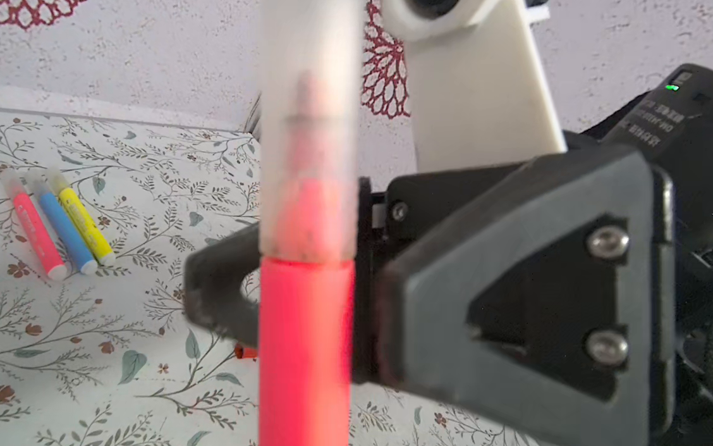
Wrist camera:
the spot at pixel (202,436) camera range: 33.0 cm
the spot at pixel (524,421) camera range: 8.4 cm
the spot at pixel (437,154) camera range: 15.9 cm
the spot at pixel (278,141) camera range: 6.5 cm
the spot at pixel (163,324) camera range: 38.2 cm
